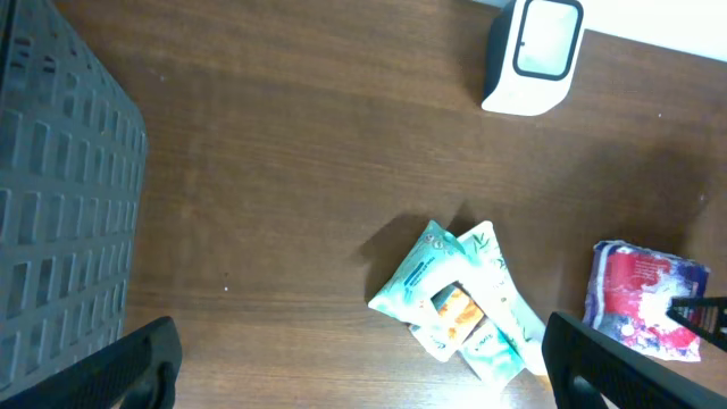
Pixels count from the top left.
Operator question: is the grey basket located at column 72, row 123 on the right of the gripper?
no
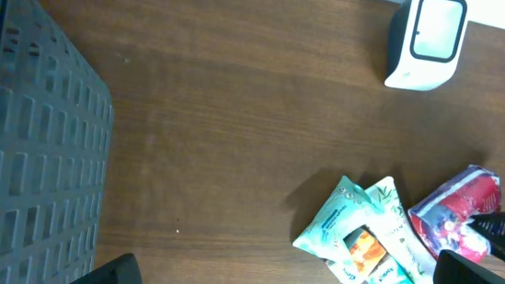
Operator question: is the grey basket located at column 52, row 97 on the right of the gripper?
no
